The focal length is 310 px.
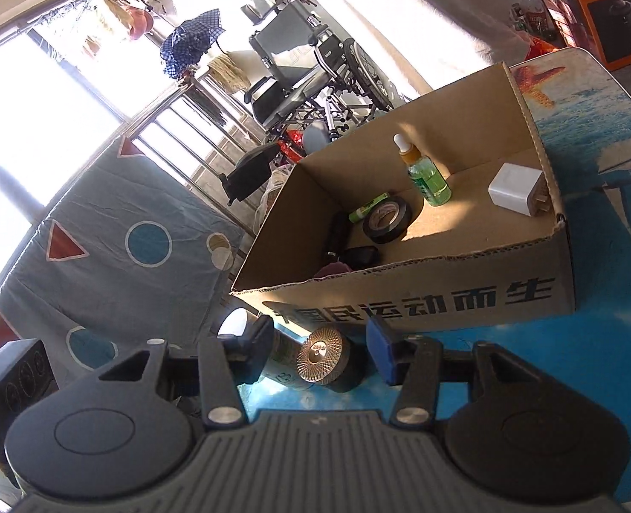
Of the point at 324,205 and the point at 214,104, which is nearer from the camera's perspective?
the point at 324,205

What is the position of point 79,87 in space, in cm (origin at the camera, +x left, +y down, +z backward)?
(145.9, -102.4, -135.2)

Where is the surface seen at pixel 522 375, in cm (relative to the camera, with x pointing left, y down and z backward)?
(-5.4, 3.2, -6.6)

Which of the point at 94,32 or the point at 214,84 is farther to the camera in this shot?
the point at 214,84

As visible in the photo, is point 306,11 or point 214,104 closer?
point 306,11

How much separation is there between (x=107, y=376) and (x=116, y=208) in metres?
1.465

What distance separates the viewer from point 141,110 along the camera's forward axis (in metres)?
1.506

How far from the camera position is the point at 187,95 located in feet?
5.519

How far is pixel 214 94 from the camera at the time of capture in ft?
6.012

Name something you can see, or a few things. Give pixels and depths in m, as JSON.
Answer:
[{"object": "black tape roll", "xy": [387, 220], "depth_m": 0.413}, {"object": "open cardboard box", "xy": [442, 294], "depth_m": 0.210}, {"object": "patterned blue cloth", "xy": [113, 251], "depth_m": 1.186}, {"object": "green dropper bottle", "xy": [425, 174], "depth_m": 0.335}, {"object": "gold-topped black jar", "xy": [324, 363], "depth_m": 0.287}, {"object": "white charger", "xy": [514, 190], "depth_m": 0.256}]

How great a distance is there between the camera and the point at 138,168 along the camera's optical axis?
134.3cm

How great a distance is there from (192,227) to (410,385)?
1.574 m

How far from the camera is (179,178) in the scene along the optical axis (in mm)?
1553

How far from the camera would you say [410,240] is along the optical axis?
0.367 meters

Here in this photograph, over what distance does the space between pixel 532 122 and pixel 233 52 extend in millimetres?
2338

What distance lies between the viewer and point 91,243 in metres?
1.119

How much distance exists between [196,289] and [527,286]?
4.777 ft

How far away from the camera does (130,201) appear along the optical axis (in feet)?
4.234
